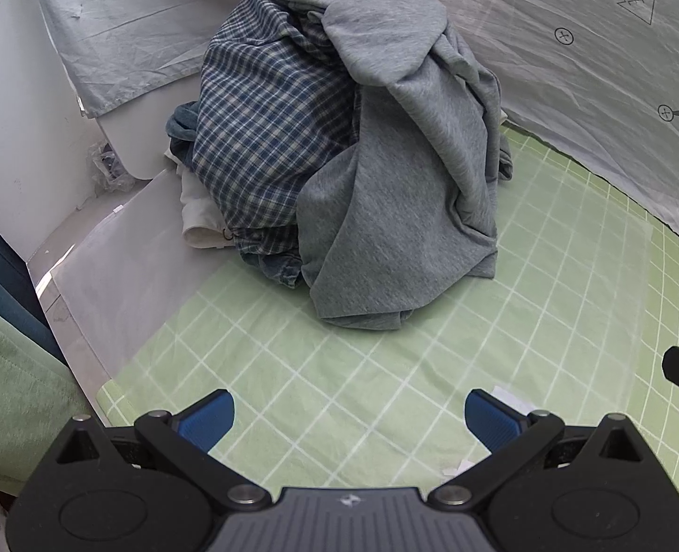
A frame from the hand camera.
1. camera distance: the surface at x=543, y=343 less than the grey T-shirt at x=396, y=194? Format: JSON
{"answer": false}
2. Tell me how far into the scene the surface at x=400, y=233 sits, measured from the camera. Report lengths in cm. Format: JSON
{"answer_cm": 24.9}
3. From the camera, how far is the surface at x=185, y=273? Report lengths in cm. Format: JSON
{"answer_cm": 35.1}
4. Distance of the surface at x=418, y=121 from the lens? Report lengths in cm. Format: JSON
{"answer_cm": 20.4}
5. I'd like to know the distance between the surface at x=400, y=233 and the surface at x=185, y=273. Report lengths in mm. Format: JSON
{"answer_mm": 234}
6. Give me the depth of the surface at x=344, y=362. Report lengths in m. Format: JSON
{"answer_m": 0.287}
